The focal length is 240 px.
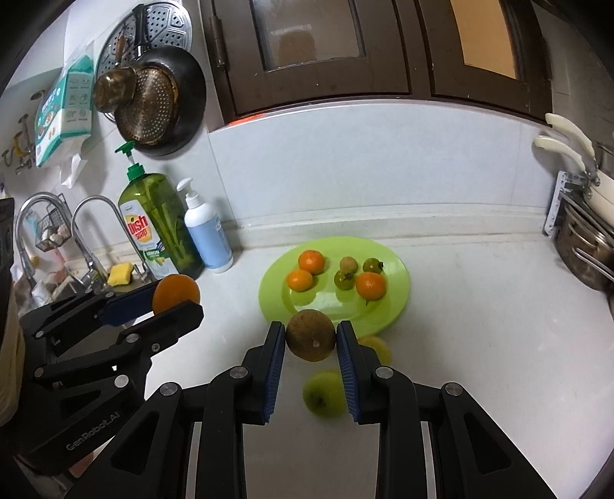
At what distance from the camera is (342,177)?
0.39 metres

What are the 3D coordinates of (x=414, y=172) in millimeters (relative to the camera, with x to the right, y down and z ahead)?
(184, -160, 366)

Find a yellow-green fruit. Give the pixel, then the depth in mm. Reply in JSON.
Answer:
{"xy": [324, 392], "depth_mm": 194}

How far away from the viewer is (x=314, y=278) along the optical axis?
14.82 inches

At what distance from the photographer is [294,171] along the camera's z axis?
15.48 inches

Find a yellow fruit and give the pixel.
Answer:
[378,346]

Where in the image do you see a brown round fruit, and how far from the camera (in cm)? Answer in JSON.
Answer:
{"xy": [311, 335], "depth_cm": 11.5}

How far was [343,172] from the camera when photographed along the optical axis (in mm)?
385

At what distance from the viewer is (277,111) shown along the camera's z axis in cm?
36.5

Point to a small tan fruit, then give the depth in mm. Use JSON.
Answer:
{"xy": [348, 264], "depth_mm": 358}

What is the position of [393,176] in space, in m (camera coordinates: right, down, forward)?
(0.147, -0.153, 0.377)

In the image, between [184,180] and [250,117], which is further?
[250,117]

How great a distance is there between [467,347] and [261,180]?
42.3 cm

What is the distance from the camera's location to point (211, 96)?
1.100 feet

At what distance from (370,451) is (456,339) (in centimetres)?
17.2

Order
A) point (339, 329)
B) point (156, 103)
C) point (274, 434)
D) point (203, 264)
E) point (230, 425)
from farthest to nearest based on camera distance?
point (203, 264) → point (156, 103) → point (274, 434) → point (339, 329) → point (230, 425)

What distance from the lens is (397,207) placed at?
412 millimetres

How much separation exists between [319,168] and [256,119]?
0.14 meters

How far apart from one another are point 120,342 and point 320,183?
385 millimetres

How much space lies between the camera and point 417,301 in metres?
0.31

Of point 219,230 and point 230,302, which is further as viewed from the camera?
point 219,230
